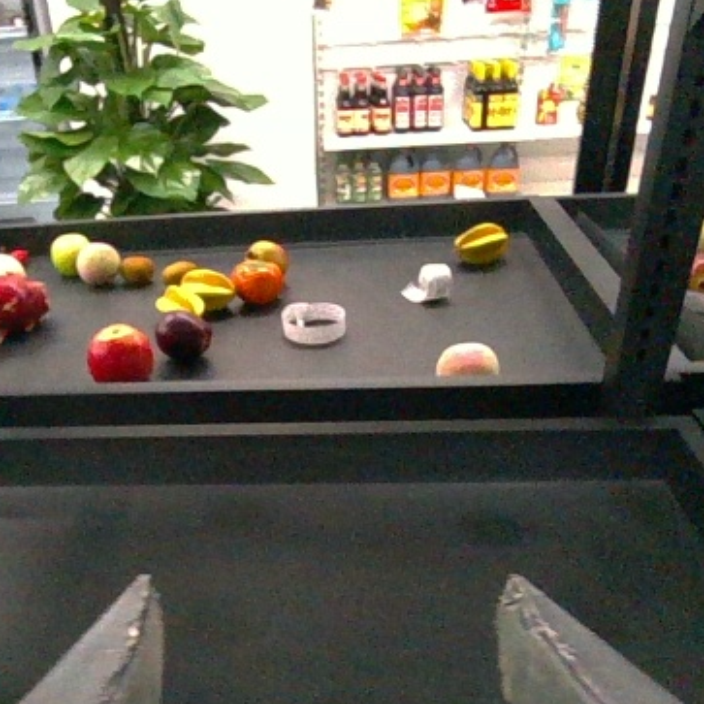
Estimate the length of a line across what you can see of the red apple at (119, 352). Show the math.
True span ≈ 9.0 cm
Edges: (88, 352), (152, 352)
Span in the image = 152 - 88 = 64 px
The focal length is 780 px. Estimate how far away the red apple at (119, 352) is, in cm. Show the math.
Depth = focal length × true span / span in the image = 780 × 9.0 / 64 = 109.7 cm
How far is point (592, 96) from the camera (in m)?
1.776
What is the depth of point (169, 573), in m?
0.784
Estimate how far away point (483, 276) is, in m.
1.346
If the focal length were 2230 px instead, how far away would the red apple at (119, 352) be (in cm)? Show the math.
Depth = focal length × true span / span in the image = 2230 × 9.0 / 64 = 313.6 cm
